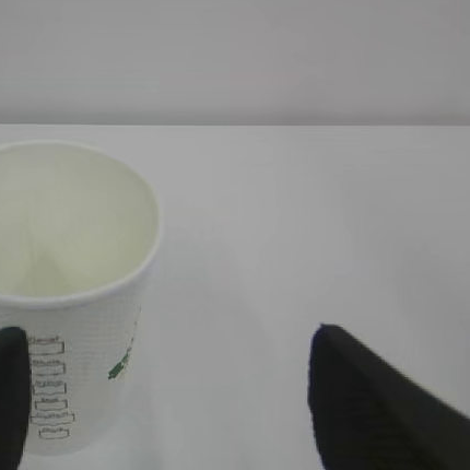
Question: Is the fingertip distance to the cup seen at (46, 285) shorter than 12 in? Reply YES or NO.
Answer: YES

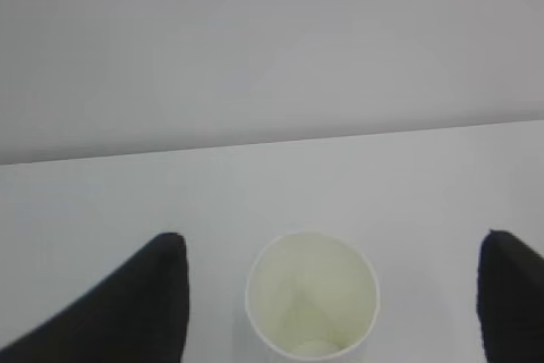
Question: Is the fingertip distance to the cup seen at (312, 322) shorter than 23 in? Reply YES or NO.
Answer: YES

